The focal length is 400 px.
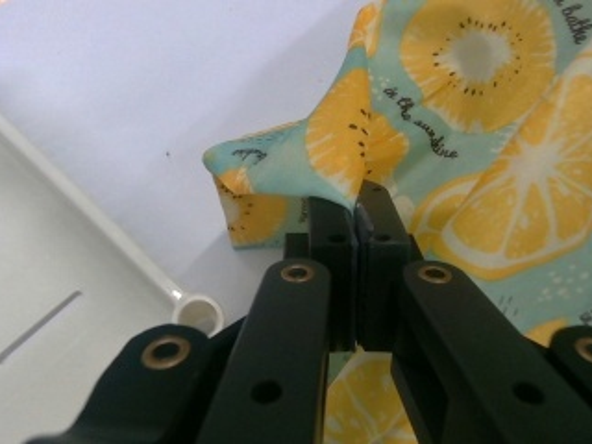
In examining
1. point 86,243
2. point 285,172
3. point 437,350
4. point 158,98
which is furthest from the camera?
point 158,98

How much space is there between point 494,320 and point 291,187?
6.1 centimetres

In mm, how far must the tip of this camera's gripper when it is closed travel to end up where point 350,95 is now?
33

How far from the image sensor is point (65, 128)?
197mm

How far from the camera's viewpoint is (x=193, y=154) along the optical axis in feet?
0.651

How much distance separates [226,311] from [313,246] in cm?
9.6

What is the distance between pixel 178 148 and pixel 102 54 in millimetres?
72

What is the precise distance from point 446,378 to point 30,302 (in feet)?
0.539

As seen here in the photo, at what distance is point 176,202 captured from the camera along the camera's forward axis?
0.188 meters

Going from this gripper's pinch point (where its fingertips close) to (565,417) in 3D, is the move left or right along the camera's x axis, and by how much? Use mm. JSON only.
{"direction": "right", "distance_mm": 21}

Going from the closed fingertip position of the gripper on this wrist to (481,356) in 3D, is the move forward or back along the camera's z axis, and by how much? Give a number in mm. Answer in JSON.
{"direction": "back", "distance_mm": 52}

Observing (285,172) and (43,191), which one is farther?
(43,191)

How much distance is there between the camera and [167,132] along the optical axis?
7.95 inches

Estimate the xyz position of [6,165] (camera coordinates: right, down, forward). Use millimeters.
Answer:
(-129, -25, 185)

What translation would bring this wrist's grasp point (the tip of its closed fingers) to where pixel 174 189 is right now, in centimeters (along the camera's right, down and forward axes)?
(-6.6, -1.1, 8.3)

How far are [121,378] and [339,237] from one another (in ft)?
0.165

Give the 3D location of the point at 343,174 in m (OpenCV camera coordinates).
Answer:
(0.012, -0.012, 0.103)

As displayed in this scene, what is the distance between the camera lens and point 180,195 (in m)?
0.189

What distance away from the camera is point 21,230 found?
17.4cm

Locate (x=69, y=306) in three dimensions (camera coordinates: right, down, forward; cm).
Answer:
(-9.0, 3.3, 16.3)

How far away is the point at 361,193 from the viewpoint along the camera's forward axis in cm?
10.9

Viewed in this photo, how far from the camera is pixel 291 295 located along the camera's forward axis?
72mm

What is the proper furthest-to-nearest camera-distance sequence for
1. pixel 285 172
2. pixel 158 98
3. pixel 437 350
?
pixel 158 98 → pixel 285 172 → pixel 437 350

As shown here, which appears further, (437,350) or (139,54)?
(139,54)

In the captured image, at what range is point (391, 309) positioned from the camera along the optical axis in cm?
8.5

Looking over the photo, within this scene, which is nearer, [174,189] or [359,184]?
[359,184]

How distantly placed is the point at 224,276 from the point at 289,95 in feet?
0.348
